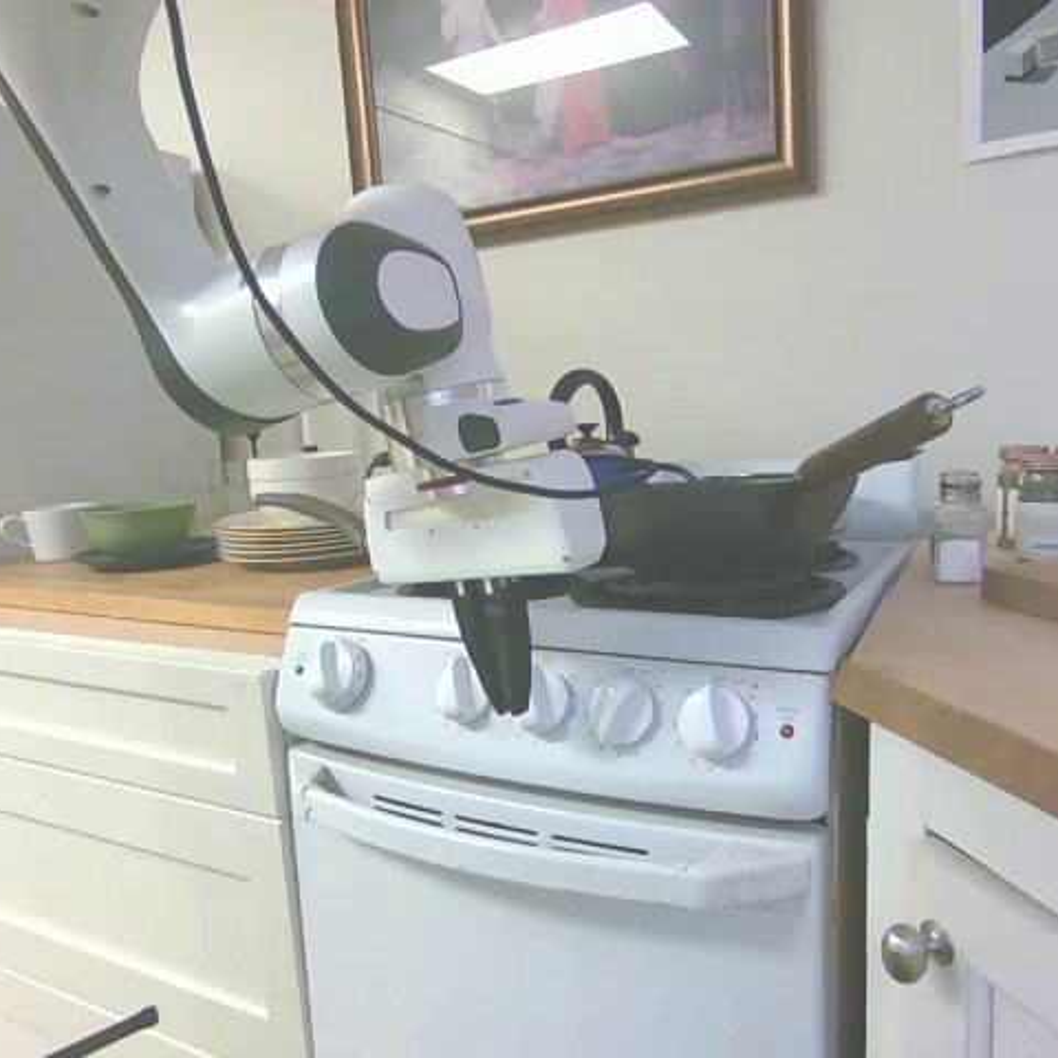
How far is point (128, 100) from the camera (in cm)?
46.1
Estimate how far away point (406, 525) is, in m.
0.62
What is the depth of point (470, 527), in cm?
57.7
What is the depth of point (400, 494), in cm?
61.5
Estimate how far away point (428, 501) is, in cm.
59.8
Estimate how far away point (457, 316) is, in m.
0.52
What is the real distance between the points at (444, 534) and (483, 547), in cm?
3.8
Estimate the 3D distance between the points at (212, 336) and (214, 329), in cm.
0.4
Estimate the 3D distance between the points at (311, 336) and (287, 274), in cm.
3.6
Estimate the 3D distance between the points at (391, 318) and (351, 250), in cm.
4.0
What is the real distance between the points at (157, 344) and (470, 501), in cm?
20.6
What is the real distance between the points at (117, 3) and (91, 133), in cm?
7.5
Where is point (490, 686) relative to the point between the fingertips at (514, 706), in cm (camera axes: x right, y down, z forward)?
-1.7, -1.5, -0.5
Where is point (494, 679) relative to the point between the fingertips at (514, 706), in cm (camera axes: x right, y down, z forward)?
-1.3, -2.0, -0.9
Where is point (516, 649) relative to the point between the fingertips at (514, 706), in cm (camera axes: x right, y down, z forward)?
0.2, -4.2, -1.6
